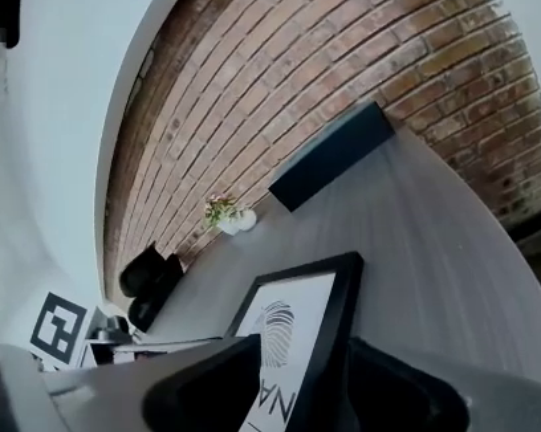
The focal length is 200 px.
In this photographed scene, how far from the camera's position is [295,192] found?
36.6cm

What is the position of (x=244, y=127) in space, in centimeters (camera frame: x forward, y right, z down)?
(64.8, -8.9, -28.9)

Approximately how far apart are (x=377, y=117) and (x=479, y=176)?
522 mm

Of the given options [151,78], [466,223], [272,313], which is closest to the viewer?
[466,223]

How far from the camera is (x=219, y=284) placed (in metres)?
0.42

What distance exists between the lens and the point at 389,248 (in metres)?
0.14

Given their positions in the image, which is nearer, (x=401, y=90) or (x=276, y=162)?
(x=401, y=90)

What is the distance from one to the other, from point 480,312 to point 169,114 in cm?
91.0

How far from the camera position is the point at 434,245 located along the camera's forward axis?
105 mm

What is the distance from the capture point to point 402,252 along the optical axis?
0.12 m

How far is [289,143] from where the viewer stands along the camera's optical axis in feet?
2.07

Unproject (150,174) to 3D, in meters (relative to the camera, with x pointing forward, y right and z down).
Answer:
(0.905, -0.568, -0.204)

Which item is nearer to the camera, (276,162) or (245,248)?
(245,248)

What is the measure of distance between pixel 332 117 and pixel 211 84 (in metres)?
0.39

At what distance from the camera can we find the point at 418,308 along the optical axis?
0.09m

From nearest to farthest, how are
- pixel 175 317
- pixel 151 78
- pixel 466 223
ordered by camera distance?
pixel 466 223 → pixel 175 317 → pixel 151 78

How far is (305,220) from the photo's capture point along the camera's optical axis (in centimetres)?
30.7

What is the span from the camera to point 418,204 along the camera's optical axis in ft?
0.47

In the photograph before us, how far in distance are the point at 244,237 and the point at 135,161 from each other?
74.7cm

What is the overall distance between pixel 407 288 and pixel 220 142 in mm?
727

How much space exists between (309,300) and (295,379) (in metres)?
0.06

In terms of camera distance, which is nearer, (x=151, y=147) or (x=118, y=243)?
(x=151, y=147)

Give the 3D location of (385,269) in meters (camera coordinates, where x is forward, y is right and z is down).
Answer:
(0.126, 0.082, 0.038)
